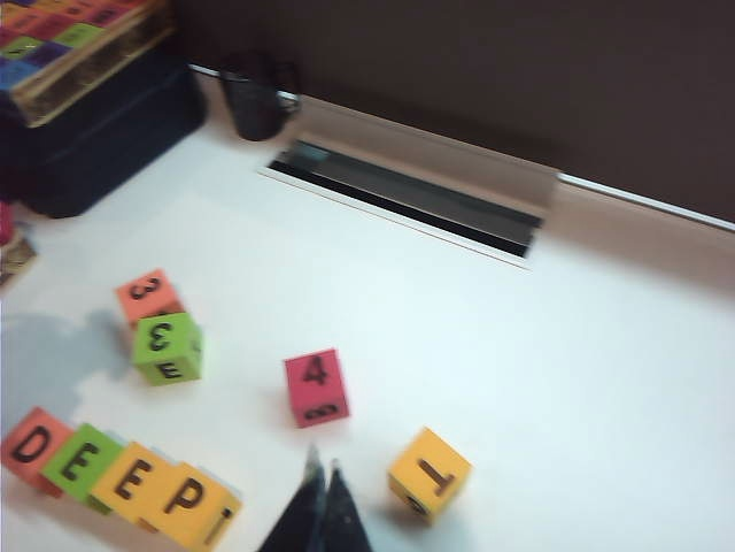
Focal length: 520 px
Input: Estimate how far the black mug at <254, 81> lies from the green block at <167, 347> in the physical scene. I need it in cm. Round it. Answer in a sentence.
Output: The estimated distance from the black mug at <254, 81> to the green block at <167, 347> is 38 centimeters.
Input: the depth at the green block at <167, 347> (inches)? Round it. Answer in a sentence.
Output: The green block at <167, 347> sits 20 inches from the camera.
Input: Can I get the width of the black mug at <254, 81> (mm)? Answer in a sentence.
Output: A grasp on the black mug at <254, 81> requires a jaw opening of about 107 millimeters.
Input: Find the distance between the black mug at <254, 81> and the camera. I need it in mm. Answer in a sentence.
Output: Seen from the camera, the black mug at <254, 81> lies at a depth of 695 millimeters.
